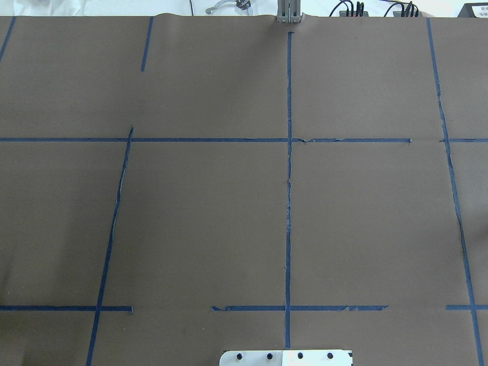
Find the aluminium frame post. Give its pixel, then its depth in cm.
(288, 10), 98.6 cm
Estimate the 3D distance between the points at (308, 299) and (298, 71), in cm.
59.5
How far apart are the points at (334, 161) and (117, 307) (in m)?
0.585
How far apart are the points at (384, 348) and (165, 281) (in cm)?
48.4
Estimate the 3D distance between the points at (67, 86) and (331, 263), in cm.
83.2
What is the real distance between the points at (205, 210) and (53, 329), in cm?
38.7
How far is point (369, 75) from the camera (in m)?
0.972
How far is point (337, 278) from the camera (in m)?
0.781
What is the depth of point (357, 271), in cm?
78.6
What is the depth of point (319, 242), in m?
0.808
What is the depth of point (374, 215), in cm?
83.1
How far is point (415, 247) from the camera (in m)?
0.803
